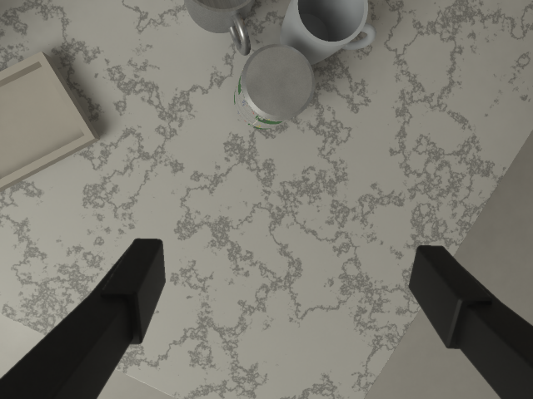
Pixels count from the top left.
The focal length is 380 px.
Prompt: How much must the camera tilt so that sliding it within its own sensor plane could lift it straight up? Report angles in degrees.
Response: 79 degrees

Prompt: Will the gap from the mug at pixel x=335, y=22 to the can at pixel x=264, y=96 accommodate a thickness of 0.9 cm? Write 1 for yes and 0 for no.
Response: 1

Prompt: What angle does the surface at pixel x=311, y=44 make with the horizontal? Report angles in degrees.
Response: 90 degrees

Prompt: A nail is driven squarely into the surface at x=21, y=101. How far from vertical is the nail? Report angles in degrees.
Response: 0 degrees

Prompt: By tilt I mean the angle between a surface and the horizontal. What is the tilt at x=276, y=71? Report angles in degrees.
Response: 0 degrees

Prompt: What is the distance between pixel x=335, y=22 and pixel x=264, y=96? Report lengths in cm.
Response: 16.3 cm

